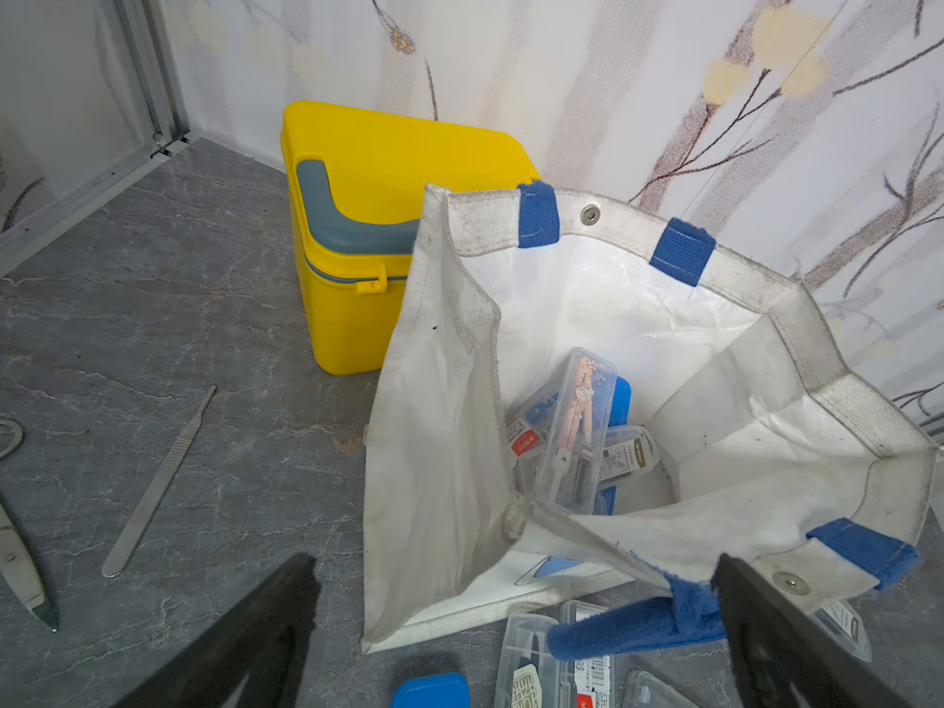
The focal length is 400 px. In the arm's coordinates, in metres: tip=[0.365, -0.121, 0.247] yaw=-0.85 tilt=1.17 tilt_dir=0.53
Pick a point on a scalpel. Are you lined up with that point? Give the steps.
Scalpel: at (159, 481)
Going straight down, the gripper lands at: (386, 634)
Gap right in the image ≈ -0.155 m
Gap up in the image ≈ 0.078 m
Image right, in the arm's axes = (cos(yaw), sin(yaw)) = (cos(-0.85), sin(-0.85)) = (0.660, -0.751)
Image up, in the arm's axes = (-sin(yaw), cos(yaw)) = (0.751, 0.660)
Move = gap right × image right + gap up × image up = -0.155 × (0.660, -0.751) + 0.078 × (0.751, 0.660) = (-0.044, 0.168) m
Goal = tip + move = (0.365, -0.121) + (-0.044, 0.168) = (0.321, 0.047) m
Length of the move = √((-0.044)² + 0.168²) = 0.174 m
Lined up (within 0.02 m)? 0.174 ≥ 0.02, so no
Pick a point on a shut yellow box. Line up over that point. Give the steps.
Shut yellow box: at (369, 183)
Going straight down, the gripper lands at: (386, 634)
Gap right in the image ≈ -0.074 m
Gap up in the image ≈ 0.233 m
Image right, in the arm's axes = (cos(yaw), sin(yaw)) = (cos(-0.85), sin(-0.85)) = (0.660, -0.751)
Image up, in the arm's axes = (-sin(yaw), cos(yaw)) = (0.751, 0.660)
Move = gap right × image right + gap up × image up = -0.074 × (0.660, -0.751) + 0.233 × (0.751, 0.660) = (0.126, 0.209) m
Goal = tip + move = (0.365, -0.121) + (0.126, 0.209) = (0.491, 0.088) m
Length of the move = √(0.126² + 0.209²) = 0.244 m
Lined up to begin with (within 0.02 m)? 0.244 ≥ 0.02, so no
